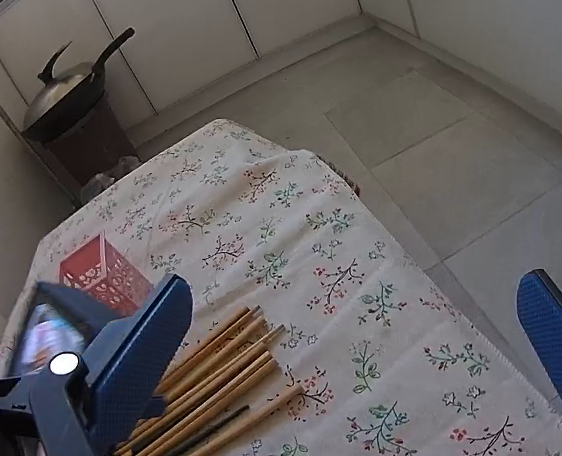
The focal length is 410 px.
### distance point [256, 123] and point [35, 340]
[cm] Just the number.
108.2

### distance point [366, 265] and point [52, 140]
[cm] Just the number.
102.4

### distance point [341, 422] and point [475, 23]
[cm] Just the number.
79.2

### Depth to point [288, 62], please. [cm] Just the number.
135.4

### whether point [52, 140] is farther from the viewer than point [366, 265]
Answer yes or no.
Yes

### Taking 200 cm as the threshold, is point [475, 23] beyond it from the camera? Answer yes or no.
No

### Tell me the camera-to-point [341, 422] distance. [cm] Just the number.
28.8

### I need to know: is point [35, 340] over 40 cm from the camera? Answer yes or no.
No

